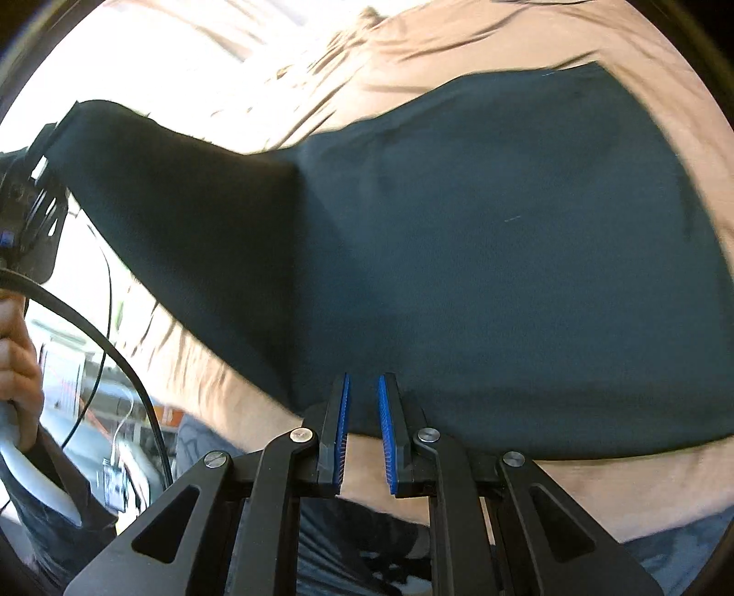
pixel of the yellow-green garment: yellow-green garment not visible
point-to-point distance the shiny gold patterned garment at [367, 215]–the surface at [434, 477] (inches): no shiny gold patterned garment in view
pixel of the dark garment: [505, 257]
